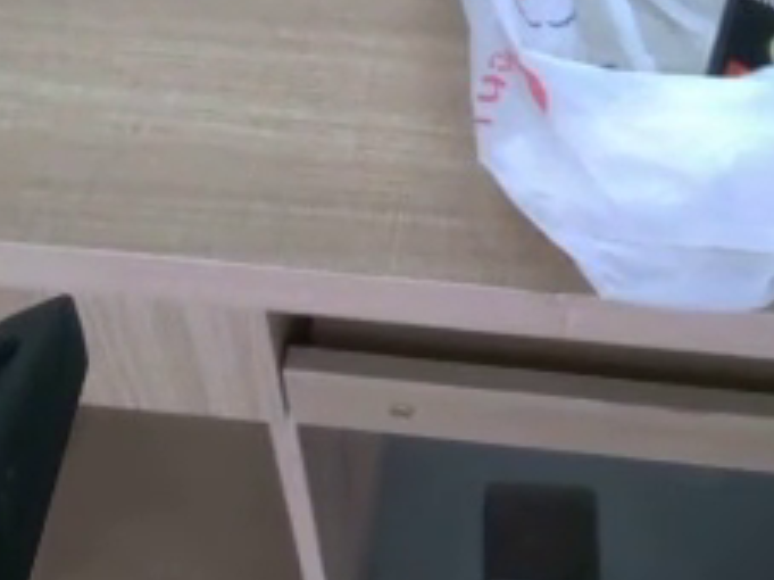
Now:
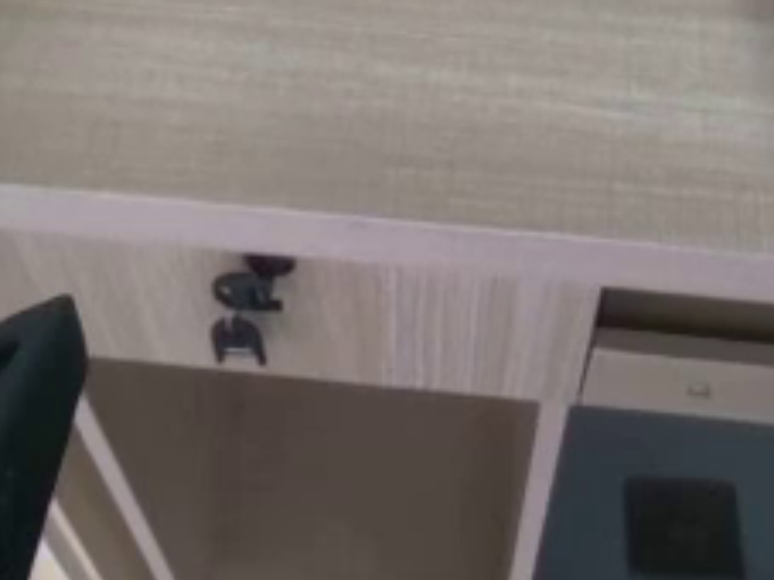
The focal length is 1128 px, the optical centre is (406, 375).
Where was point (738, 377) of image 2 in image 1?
[434, 395]
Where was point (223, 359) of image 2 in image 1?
out of view
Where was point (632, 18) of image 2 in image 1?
[310, 35]
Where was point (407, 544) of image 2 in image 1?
[240, 555]
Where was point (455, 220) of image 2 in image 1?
[82, 242]
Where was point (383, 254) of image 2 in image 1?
[21, 277]
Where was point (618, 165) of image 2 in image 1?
[261, 185]
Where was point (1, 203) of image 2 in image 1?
out of view
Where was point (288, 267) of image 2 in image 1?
out of view
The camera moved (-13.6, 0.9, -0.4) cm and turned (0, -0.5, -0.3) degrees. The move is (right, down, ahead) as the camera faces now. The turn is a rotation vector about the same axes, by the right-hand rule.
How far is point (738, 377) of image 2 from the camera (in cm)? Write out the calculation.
Match in image 1: (434, 395)
Lens distortion: small
With the camera's turn undone = (434, 395) rotated by (0, 0.5, 0.3) degrees = (444, 395)
Parallax in x = 444 - 738 = -294 px
Pixels from centre = 444 - 406 = 38 px
Depth = (focal length × move right - pixels from centre × move ahead) / parallax = (1128 × (-13.6) - 38 × (-0.4)) / (-294) = (-15340.8 - (-15.2)) / (-294) = -15325.6 / (-294) = 52.1 cm
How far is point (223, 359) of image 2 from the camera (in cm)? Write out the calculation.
Match in image 1: out of view, so can't triangulate
Depth ≈ 51.0 cm
